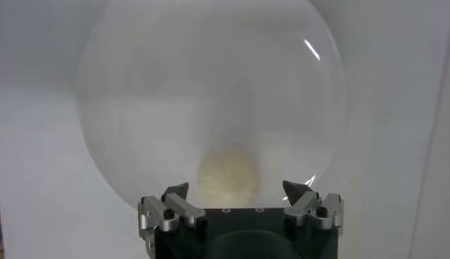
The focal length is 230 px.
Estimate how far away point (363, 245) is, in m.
0.37
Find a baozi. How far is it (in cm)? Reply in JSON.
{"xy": [228, 176], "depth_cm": 30.2}
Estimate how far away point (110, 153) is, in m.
0.27
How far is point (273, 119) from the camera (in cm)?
30.0
